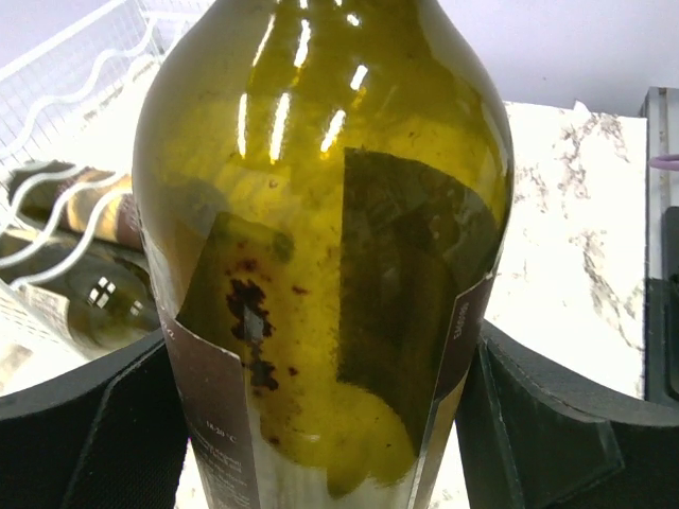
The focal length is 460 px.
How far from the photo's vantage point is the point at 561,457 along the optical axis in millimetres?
68

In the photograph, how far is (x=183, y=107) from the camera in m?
0.072

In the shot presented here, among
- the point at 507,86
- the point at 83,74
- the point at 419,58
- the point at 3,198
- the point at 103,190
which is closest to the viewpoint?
the point at 419,58

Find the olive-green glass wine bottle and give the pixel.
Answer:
(319, 233)

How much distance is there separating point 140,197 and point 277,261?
29 mm

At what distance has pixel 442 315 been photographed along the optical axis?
0.081 metres

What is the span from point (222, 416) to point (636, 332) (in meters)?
0.372

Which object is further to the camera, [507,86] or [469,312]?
[507,86]

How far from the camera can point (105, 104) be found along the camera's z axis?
676mm

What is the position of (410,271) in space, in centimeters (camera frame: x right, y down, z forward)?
(1.1, 0.3, 7.4)

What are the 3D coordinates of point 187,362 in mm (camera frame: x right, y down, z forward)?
(-29, 20, 87)

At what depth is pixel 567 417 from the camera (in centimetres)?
6.7

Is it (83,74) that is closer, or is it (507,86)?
(507,86)

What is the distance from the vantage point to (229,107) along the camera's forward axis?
0.223 ft

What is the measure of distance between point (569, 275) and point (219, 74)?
15.63 inches

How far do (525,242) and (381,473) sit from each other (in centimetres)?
37.4

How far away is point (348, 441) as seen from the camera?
0.088 meters

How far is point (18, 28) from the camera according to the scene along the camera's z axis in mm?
582
